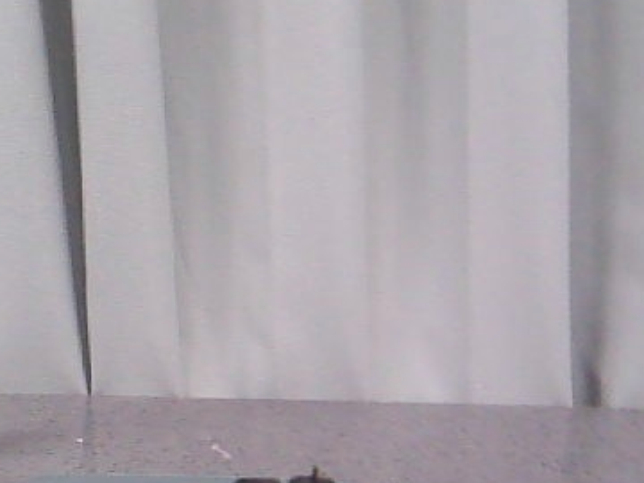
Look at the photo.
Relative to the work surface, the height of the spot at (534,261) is 10.6 cm.
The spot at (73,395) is 0.0 cm above the work surface.
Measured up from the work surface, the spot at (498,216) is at 13.8 cm.
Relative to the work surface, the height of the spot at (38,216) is 13.7 cm.
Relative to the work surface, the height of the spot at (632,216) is 13.8 cm.
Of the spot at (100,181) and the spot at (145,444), the spot at (100,181) is higher.
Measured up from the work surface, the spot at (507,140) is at 19.0 cm.
